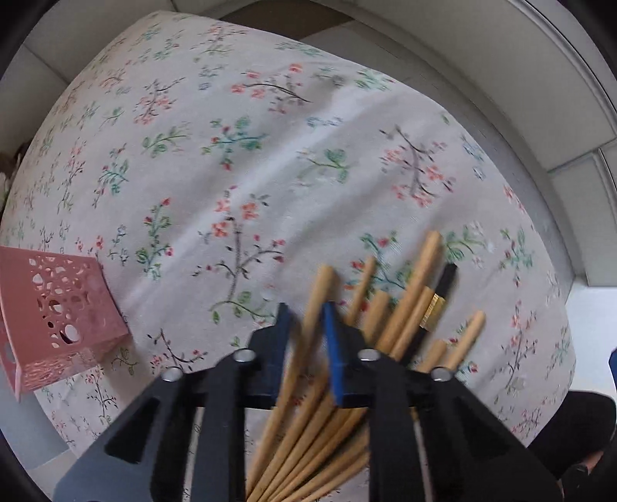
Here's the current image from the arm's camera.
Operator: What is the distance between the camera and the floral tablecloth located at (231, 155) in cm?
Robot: 13.1 cm, roughly.
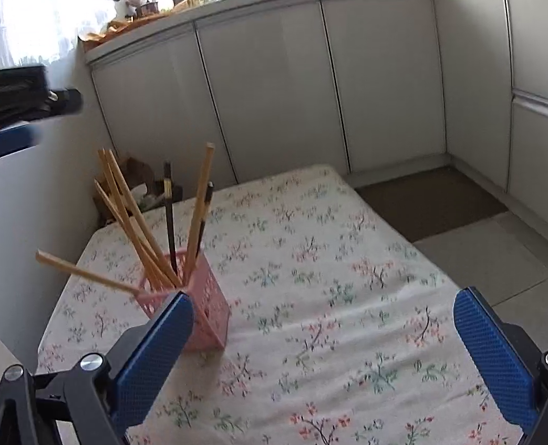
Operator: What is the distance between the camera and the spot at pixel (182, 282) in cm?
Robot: 34.7 cm, roughly.
